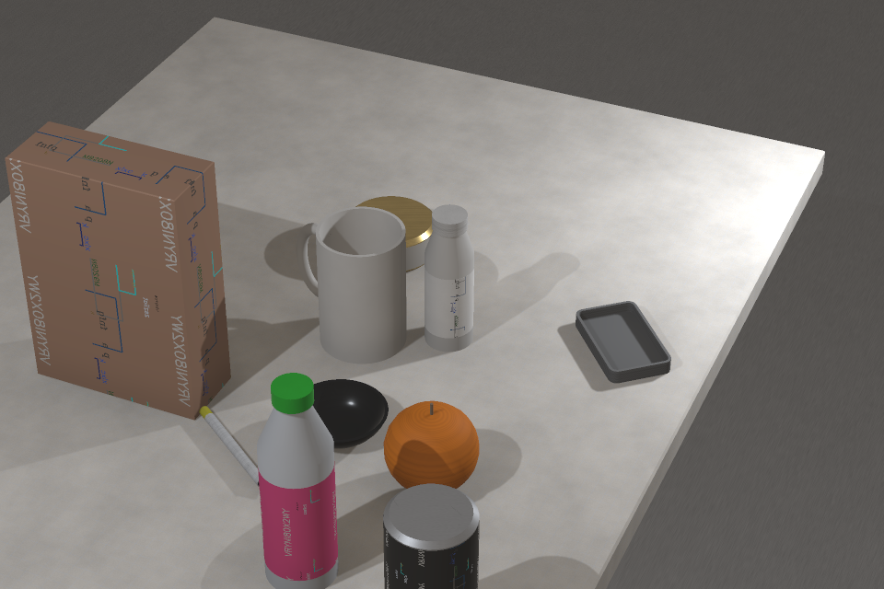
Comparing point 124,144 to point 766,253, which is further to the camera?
point 766,253

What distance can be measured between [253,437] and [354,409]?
0.087m

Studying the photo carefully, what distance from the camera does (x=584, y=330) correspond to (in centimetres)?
165.5

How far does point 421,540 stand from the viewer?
127.8cm

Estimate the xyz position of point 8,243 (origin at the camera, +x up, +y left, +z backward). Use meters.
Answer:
(0.048, 0.405, -1.777)

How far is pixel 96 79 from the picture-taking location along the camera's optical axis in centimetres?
358.1

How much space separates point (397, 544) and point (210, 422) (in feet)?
1.051

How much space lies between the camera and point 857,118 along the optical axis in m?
3.477

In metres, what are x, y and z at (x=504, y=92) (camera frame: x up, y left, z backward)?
(0.214, -0.066, -2.009)

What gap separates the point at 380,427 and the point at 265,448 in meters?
0.205

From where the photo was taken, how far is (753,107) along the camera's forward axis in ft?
11.509

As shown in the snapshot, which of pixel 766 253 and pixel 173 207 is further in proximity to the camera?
pixel 766 253

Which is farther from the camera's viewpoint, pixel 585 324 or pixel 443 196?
pixel 443 196

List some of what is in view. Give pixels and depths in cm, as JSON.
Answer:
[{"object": "pen", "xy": [230, 444], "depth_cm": 153.3}]

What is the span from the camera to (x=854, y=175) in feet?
10.891

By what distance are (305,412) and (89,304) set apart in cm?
29.7

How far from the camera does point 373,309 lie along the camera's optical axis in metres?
1.599

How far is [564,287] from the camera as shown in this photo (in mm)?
1723
